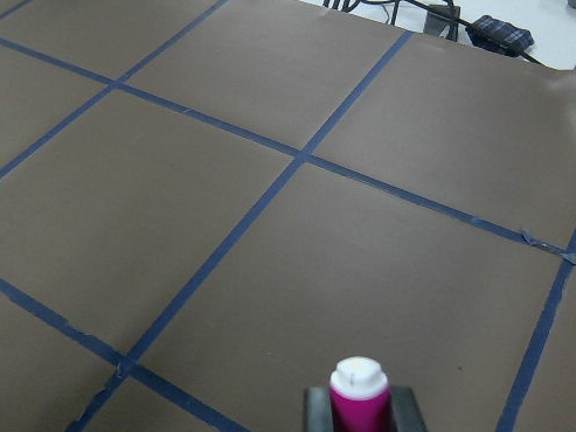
Depth ordering question: the spot at (7, 321) in front of the spot at (397, 74) relative to the camera? Answer yes or no.
Yes.
What is the distance between the spot at (397, 74) and the spot at (66, 237), measured point to point, in mm? Leave out the unit.
367
What's the range from the camera to the spot at (154, 70), in mm? Leave out the unit.
616
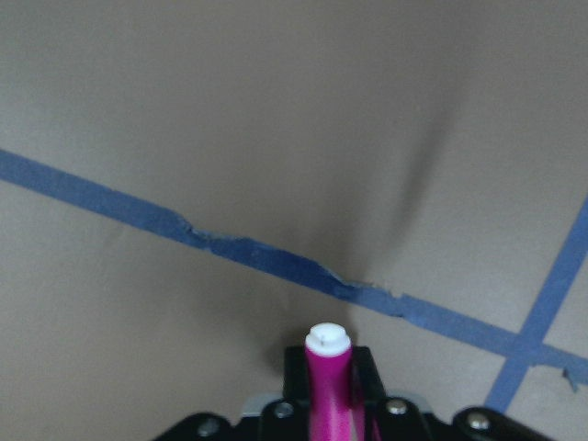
What is the distance between the spot at (558, 91) and the spot at (73, 337), measured point to point, in mm? Leave out the unit.
190
What's the range from the camera to the spot at (422, 163), in mm? Leave out the unit.
144
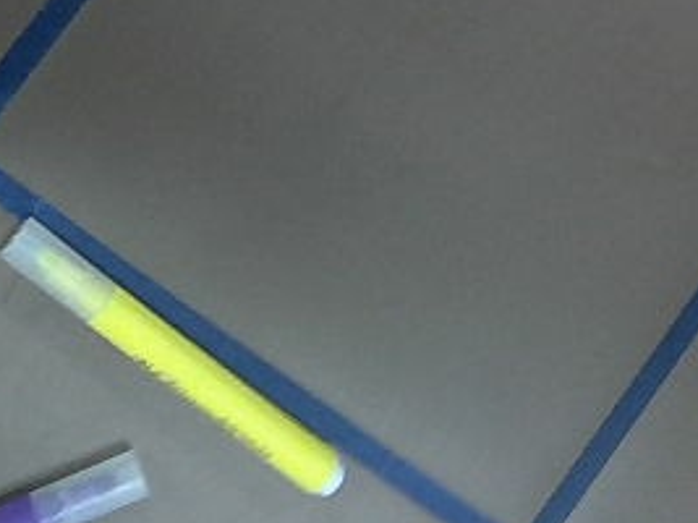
What is the distance between the spot at (53, 367) and the spot at (592, 87), measured point to point, in mm? Leave out the unit.
183
What's the range from the camera to the spot at (87, 262), in mm? Leave out the unit.
345
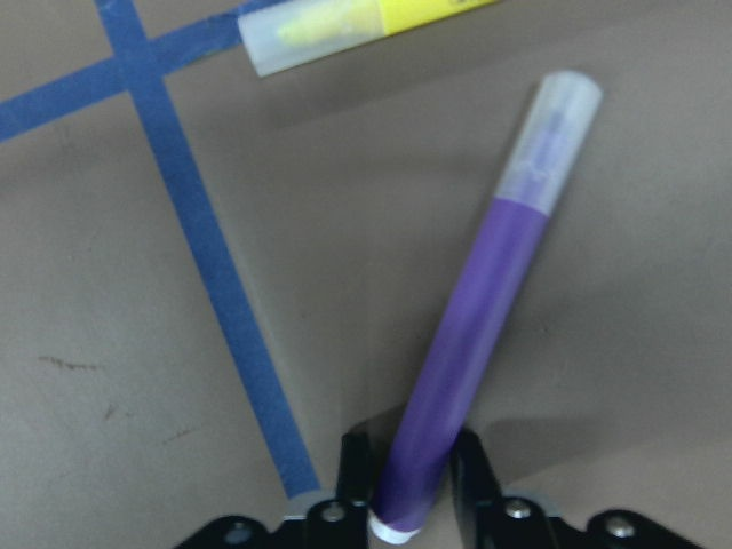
What is the distance between the spot at (225, 158) and the spot at (361, 270), measured point to point, in mm? Leave out the unit.
49
What's the range from the camera to the spot at (554, 49), in mm? Leave out the unit.
145
